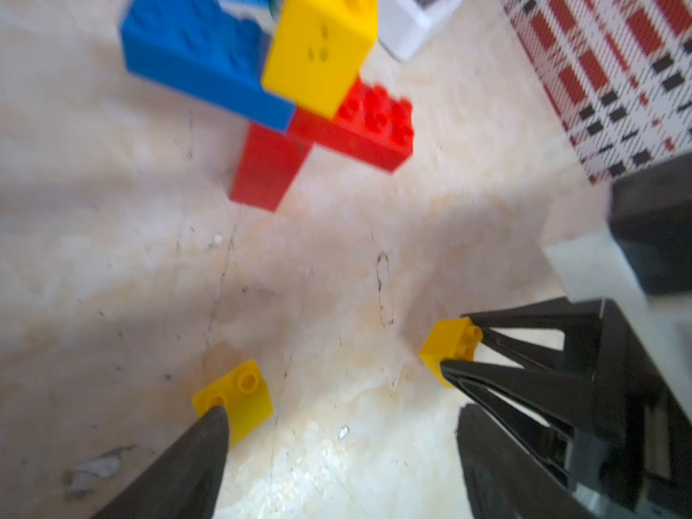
Query: The spot at pixel <35, 307> — depth?
[A] 95 mm [B] 137 mm
Result: B
Query: How much distance separates the camera from the spot at pixel <271, 493>?
[A] 162 mm [B] 301 mm
Result: A
Query: What is the distance between the camera and the spot at pixel <556, 452>?
[A] 285 mm [B] 153 mm
Result: B
